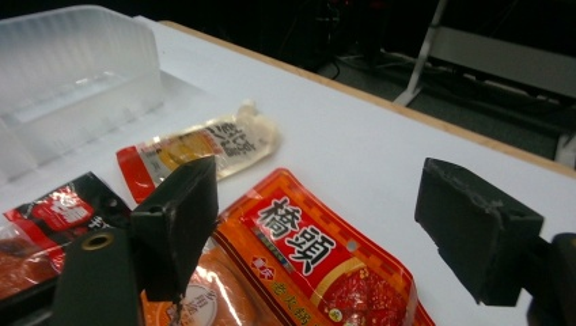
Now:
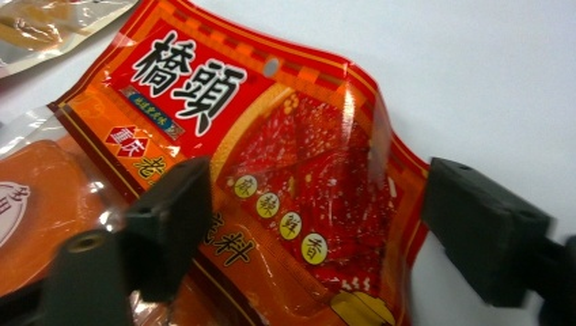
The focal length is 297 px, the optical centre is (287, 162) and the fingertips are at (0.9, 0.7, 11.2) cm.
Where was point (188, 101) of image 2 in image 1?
[296, 249]
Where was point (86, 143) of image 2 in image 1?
[239, 264]
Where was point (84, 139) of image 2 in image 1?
[237, 261]
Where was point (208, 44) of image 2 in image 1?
[309, 214]
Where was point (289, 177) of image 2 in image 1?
[362, 316]
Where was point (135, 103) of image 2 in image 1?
[261, 241]
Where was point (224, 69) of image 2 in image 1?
[321, 236]
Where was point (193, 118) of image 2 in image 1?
[301, 262]
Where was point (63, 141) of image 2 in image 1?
[223, 259]
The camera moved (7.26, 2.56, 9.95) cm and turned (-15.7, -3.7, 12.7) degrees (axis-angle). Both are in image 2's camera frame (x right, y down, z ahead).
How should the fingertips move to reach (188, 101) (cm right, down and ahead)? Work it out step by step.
Match in image 1: (296, 249)
Lens distortion: small
With the camera's turn undone = (296, 249) rotated by (15.7, 3.7, -12.7) degrees = (324, 160)
Shift in x = 324 - 188 = 136 px
Pixels from centre = 324 - 287 = 37 px
Depth = (focal length * move right - pixels from centre * move ahead) / shift = (297 * 7.26 - 37 * 9.95) / 136 = (2156.22 - 368.15) / 136 = 1788.07 / 136 = 13.1 cm
Right of the camera = (x - centre x) * depth / focal length = (188 - 287) * 13.1 / 297 = -4.4 cm
Down from the camera = (y - centre y) * depth / focal length = (101 - 162) * 13.1 / 297 = -2.7 cm
From the fingertips = (right, down, depth) - fingertips = (-4.4, -2.7, 13.1) - (0.9, 0.7, 11.2) = (-5.3, -3.4, 1.9) cm
Between the fingers? no
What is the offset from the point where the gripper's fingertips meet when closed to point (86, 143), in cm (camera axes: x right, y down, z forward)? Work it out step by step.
Match in image 1: (239, 264)
Lens distortion: small
With the camera's turn undone = (239, 264) rotated by (15.7, 3.7, -12.7) degrees = (274, 184)
Shift in x = 274 - 86 = 188 px
Pixels from centre = 274 - 287 = -13 px
Depth = (focal length * move right - pixels from centre * move ahead) / shift = (297 * 7.26 - (-13) * 9.95) / 188 = (2156.22 - (-129.35)) / 188 = 2285.57 / 188 = 12.2 cm
Right of the camera = (x - centre x) * depth / focal length = (86 - 287) * 12.2 / 297 = -8.3 cm
Down from the camera = (y - centre y) * depth / focal length = (143 - 162) * 12.2 / 297 = -0.8 cm
From the fingertips = (right, down, depth) - fingertips = (-8.3, -0.8, 12.2) - (0.9, 0.7, 11.2) = (-9.2, -1.5, 1.0) cm
Between the fingers? no
